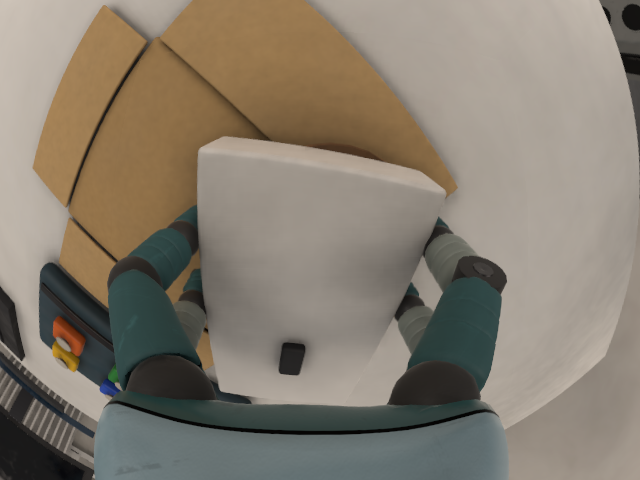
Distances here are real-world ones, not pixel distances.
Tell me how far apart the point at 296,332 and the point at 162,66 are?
0.151m

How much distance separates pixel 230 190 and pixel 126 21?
13.0 centimetres

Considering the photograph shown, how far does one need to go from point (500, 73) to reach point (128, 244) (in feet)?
0.840

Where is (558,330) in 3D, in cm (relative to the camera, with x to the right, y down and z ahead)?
(31.3, 11.9, 23.4)

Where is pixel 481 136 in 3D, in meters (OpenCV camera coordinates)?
(0.093, -0.060, 0.125)

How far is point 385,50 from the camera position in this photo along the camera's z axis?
0.104 meters

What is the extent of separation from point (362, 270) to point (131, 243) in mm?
150

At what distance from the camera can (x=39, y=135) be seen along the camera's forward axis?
104mm

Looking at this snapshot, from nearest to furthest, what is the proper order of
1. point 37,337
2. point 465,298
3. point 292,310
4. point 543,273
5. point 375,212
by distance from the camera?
1. point 465,298
2. point 375,212
3. point 292,310
4. point 543,273
5. point 37,337

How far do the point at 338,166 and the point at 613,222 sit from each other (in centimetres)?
31.5

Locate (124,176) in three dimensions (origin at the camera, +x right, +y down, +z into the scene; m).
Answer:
(-0.116, -0.038, 0.125)

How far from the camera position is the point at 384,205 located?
3.57 inches

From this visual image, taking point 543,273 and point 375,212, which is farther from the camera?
point 543,273

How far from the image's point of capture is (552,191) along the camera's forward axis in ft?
0.464

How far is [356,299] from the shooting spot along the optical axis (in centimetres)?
11.2

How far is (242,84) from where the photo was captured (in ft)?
0.345

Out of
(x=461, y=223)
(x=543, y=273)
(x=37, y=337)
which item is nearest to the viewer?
(x=461, y=223)

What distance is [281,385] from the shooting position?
0.487 ft

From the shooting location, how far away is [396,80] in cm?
11.2

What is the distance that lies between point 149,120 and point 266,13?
0.081 metres

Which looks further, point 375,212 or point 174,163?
point 174,163

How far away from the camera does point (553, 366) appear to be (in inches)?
11.54

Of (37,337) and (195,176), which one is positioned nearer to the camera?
(195,176)
